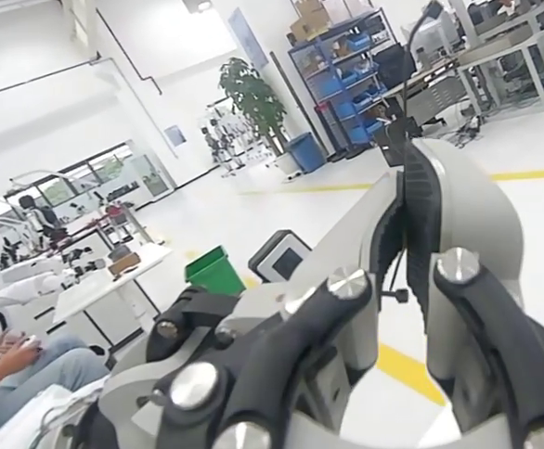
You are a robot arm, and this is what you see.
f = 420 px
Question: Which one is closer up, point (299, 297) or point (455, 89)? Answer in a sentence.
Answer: Between point (455, 89) and point (299, 297), the nearer to the camera turns out to be point (299, 297).

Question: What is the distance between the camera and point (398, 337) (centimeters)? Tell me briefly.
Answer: The depth of point (398, 337) is 172.8 centimetres.

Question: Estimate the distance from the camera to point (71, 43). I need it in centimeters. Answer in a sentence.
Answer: From where the picture was taken, point (71, 43) is about 792.2 centimetres away.

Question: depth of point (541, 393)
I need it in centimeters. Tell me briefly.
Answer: The depth of point (541, 393) is 5.9 centimetres.

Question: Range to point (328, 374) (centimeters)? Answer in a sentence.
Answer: The distance from the camera to point (328, 374) comes out to 8.4 centimetres.

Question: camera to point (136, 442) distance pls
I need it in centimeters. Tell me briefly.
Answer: The distance from the camera to point (136, 442) is 21.2 centimetres.

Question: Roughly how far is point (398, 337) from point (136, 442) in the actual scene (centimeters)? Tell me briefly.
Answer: As the crow flies, point (398, 337) to point (136, 442) is 166.9 centimetres.

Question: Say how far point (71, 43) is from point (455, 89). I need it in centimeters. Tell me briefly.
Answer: From point (71, 43) to point (455, 89) it is 670.9 centimetres.

